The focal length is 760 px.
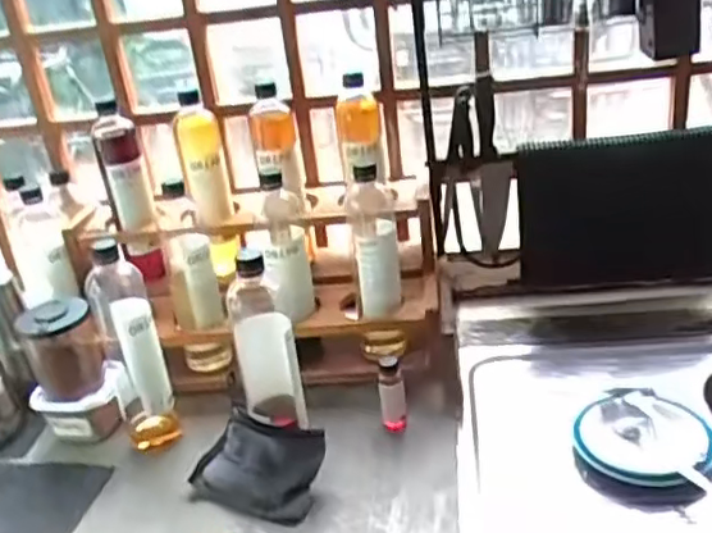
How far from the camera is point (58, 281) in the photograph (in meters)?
1.140

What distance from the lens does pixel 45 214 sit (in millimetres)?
1137

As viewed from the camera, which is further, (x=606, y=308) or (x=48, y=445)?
(x=606, y=308)

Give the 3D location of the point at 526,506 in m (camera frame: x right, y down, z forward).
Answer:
(0.233, 0.327, 1.035)

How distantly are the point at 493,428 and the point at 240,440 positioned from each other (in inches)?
14.52

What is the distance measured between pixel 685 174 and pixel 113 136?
846 millimetres

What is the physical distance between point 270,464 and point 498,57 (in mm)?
625

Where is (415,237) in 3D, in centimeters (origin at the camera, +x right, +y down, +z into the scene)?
(8.8, -4.3, 112.3)

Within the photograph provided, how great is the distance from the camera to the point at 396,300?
3.253 ft

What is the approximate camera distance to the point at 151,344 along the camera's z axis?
3.009 ft

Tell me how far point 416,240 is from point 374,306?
17.4 cm

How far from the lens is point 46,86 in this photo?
117.7 cm

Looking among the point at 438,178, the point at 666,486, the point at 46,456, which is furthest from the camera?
the point at 438,178

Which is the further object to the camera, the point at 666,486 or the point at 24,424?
the point at 24,424

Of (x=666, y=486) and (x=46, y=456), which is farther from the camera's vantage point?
(x=46, y=456)

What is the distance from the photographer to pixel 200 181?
3.588 ft

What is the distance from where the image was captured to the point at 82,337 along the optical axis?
1014mm

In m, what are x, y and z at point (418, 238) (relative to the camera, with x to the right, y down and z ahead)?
(0.091, -0.041, 1.117)

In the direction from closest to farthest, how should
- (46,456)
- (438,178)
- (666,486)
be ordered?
(666,486)
(46,456)
(438,178)

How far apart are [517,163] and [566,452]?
39.9 cm

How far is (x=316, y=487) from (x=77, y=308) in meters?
0.388

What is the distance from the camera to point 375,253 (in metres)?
0.971

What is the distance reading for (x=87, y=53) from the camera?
3.695 feet
